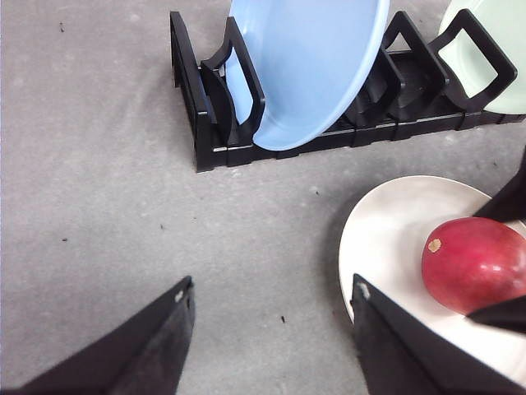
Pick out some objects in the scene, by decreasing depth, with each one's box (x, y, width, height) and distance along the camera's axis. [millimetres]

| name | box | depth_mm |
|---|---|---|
| white plate | [440, 0, 86, 114] | 428 |
| black dish rack | [170, 9, 356, 163] | 422 |
| white plate | [339, 176, 187, 211] | 342 |
| light blue plate | [226, 0, 163, 151] | 320 |

